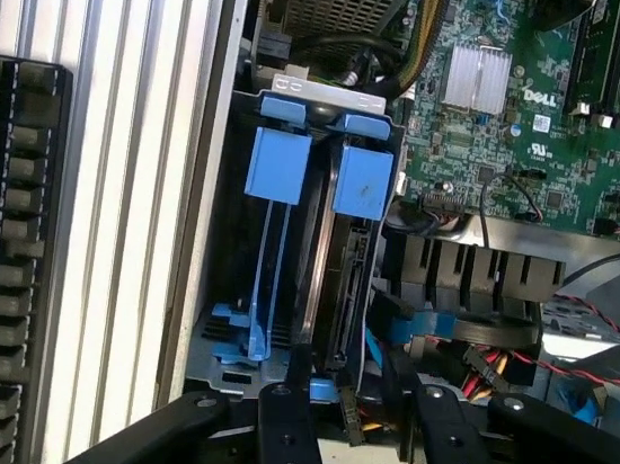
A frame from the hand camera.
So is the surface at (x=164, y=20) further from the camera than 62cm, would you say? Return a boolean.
false
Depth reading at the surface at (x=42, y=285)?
30.2cm
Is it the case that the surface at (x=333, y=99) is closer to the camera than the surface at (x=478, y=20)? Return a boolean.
true
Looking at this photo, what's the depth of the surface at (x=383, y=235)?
31.0cm
